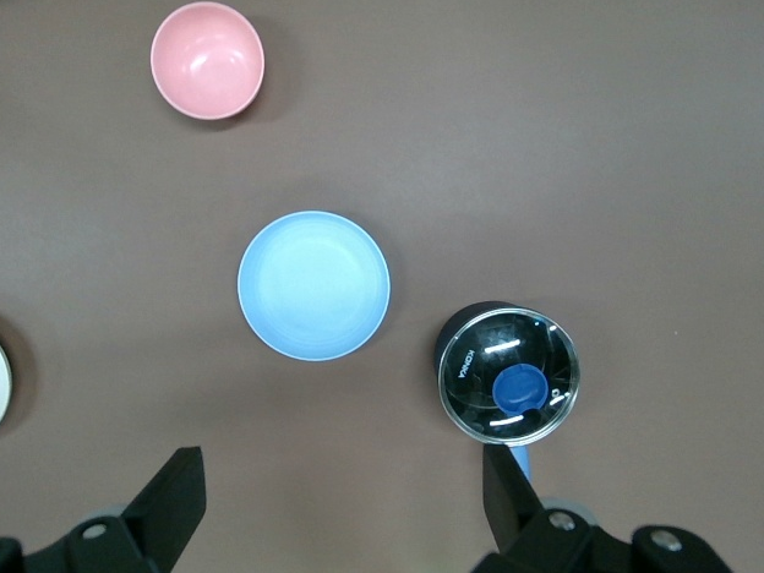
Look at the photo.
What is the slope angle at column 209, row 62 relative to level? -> Approximately 5°.
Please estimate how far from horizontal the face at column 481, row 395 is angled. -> Approximately 19°.
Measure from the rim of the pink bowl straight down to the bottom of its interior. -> Approximately 0.031 m.
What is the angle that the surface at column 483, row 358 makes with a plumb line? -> Approximately 81°.
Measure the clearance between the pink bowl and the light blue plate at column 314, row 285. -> Approximately 0.140 m.
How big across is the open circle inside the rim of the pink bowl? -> Approximately 0.123 m.
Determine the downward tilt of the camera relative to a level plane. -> Approximately 83°.
